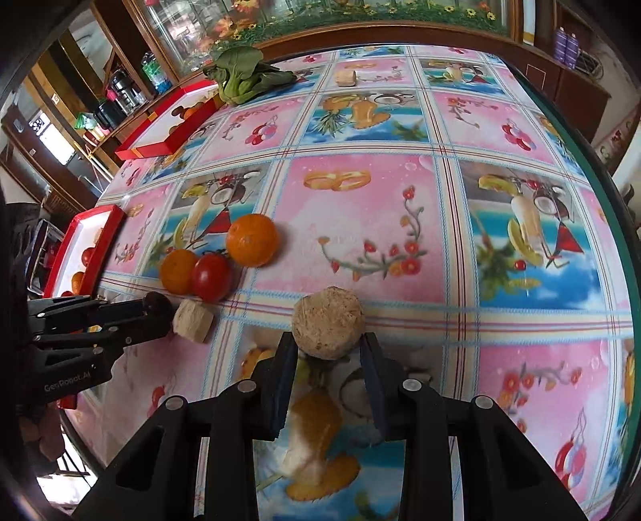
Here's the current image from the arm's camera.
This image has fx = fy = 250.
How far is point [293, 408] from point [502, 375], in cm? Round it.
They're about 12 centimetres apart.
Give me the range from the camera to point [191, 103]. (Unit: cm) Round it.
Close to 39 centimetres.
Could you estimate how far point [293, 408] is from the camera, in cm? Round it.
Estimated at 12 centimetres.
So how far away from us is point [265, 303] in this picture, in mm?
154 millimetres from the camera.
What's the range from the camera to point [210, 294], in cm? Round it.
Depth: 14 centimetres.
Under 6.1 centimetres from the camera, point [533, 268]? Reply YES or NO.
NO
